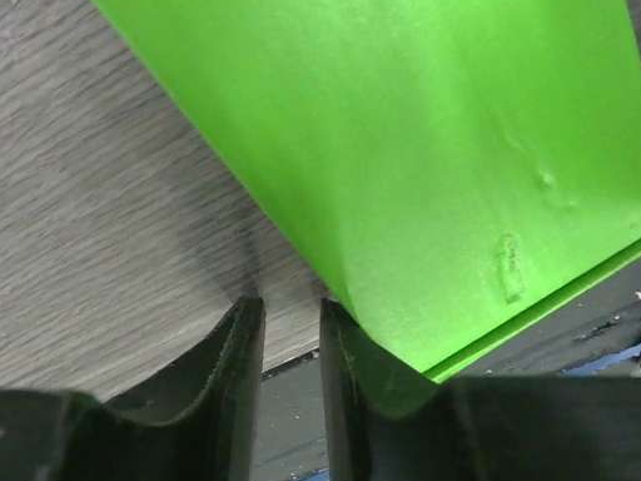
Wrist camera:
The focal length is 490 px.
Question: Estimate depth: the point at (x=410, y=376). Tell me briefly.
Answer: It's about 87 millimetres away.

Question: Along the viewing direction, how far away is the point at (x=521, y=287)? Tell me briefly.
Answer: Its depth is about 125 millimetres.

Question: What's the straight distance from the point at (x=138, y=33) over to the point at (x=341, y=128)? Tell me briefly.
Answer: I'd say 40 millimetres.

Question: In the actual world, the point at (x=521, y=287) is how far from the point at (x=142, y=85)? Tell me briefly.
Answer: Looks like 105 millimetres.

Question: Could you tell me how far apart the point at (x=410, y=376) and the point at (x=233, y=233) really are? Tell me briefly.
Answer: Approximately 70 millimetres.

Question: depth of the point at (x=138, y=33)
Tell me briefly.
Answer: That's 83 millimetres.

Question: Which object lies further away from the lens, the point at (x=142, y=85) or the point at (x=185, y=100)? Tell me briefly.
Answer: That would be the point at (x=142, y=85).

